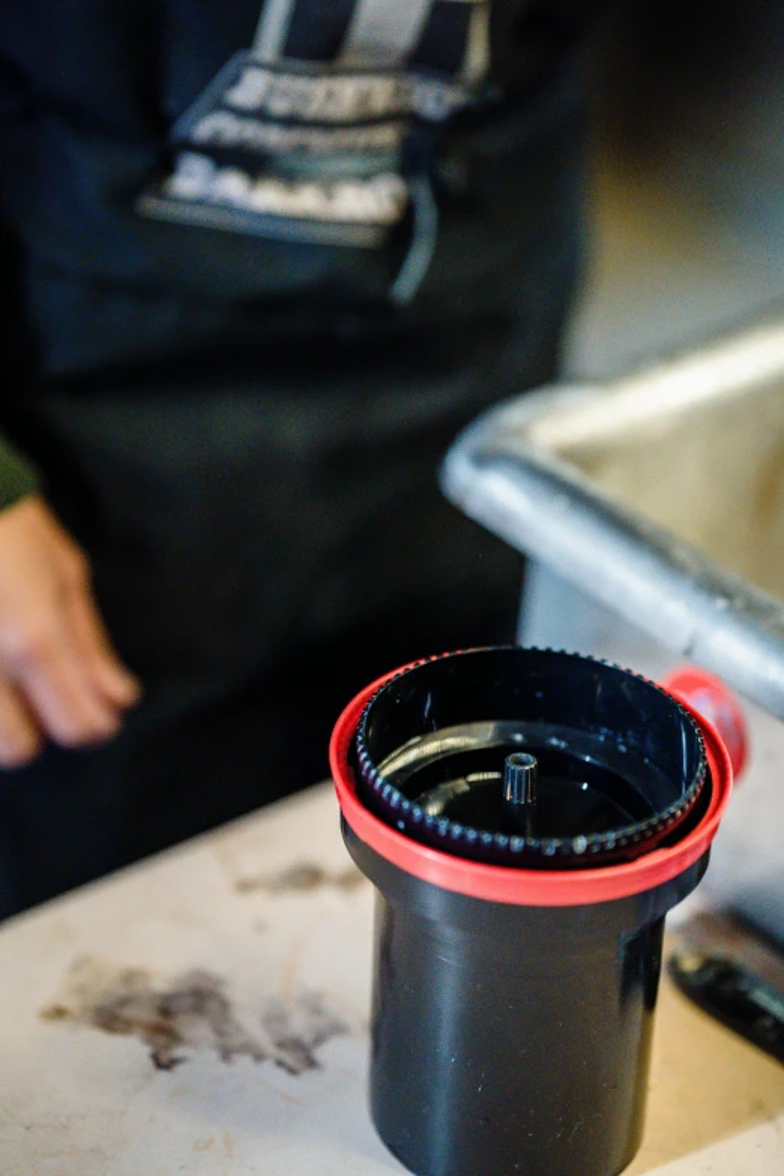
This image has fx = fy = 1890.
> Is the ridged black ring or the red lid at pixel [512, 877] the nearer one? Use a full sentence.
Comparing how far the ridged black ring and the red lid at pixel [512, 877] are from the camera, the nearer is the red lid.
> Tell me if the red lid at pixel [512, 877] would slide into a 80 millimetres opening without touching the sides. Write 1 for yes and 0 for no.
0
> How long is it, the ridged black ring? No need to be exact. Use a full sentence.
In real life, the ridged black ring is about 105 millimetres long.
